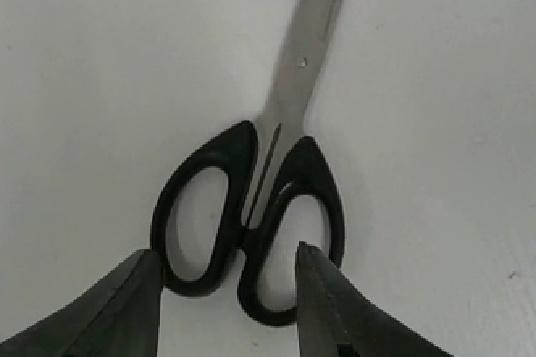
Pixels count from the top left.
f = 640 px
Along the line the hand is pointing, how far ahead of the fingertips does the scissors near (296, 170) lie? (Unit: millimetres)
Approximately 55 mm.
Horizontal alignment with the scissors near (296, 170) requires moving which way, left or right?
Right.
